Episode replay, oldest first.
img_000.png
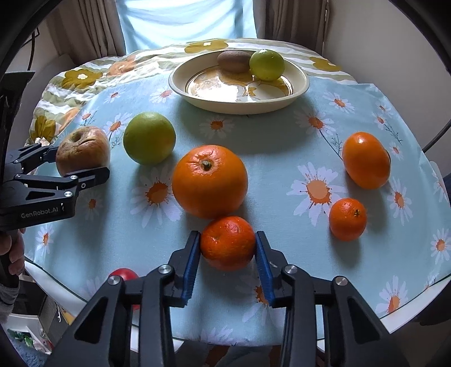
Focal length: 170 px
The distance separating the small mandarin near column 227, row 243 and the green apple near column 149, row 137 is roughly 108 mm.
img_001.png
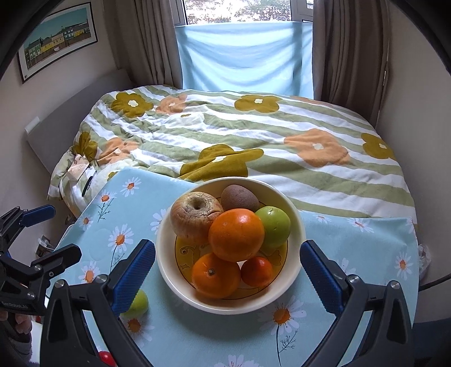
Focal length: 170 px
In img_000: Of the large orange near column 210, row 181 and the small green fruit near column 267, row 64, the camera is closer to the large orange.
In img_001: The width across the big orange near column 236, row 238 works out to 58 mm.
